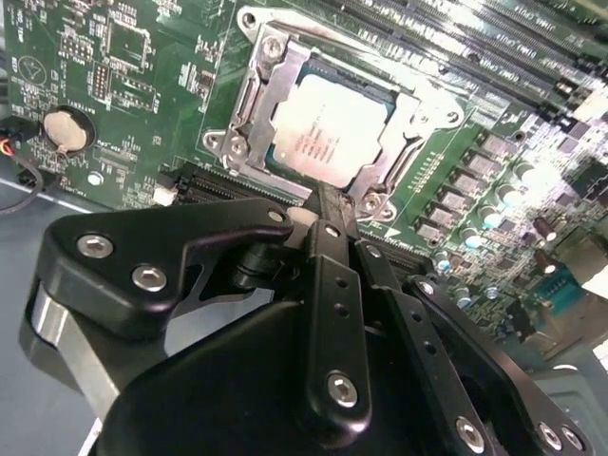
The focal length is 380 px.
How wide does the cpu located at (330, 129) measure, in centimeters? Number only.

4.9

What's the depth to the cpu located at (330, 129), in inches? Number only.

6.5

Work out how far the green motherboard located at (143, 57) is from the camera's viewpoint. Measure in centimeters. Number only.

16.2

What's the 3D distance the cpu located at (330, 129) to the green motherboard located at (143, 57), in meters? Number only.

0.087

